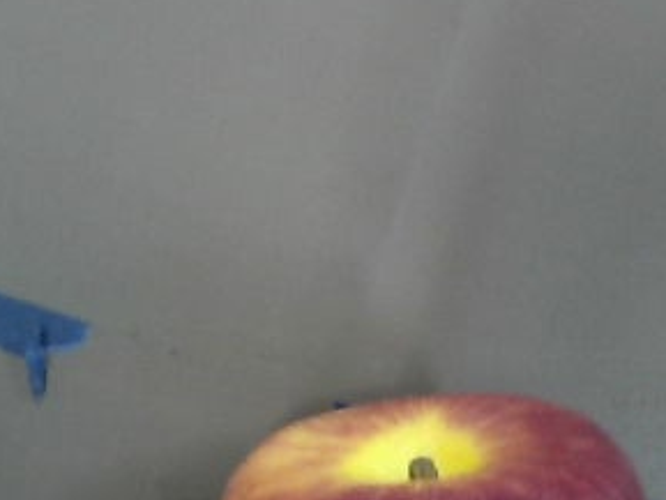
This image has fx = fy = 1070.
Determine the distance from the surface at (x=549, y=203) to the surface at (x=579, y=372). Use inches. about 1.4 inches
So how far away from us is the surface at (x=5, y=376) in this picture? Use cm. about 19.8 centimeters
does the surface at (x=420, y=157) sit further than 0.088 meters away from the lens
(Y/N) Y
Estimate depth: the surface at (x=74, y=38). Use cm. about 19.8 centimeters
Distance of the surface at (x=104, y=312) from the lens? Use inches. about 7.9 inches
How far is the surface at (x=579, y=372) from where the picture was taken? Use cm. about 22.8 centimeters
